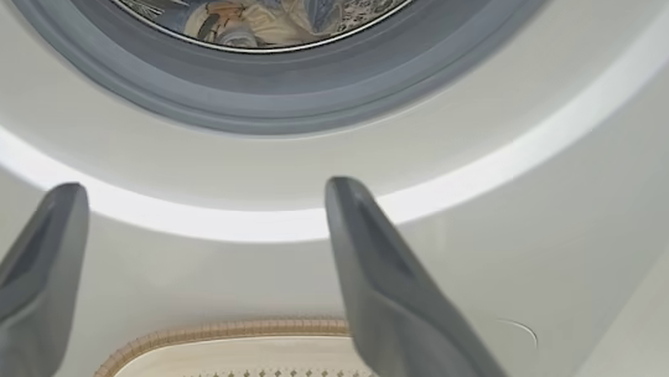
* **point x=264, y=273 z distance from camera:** 37.6 cm.
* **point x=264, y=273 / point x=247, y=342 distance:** 6.0 cm.
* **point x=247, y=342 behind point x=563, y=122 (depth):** 5.7 cm.
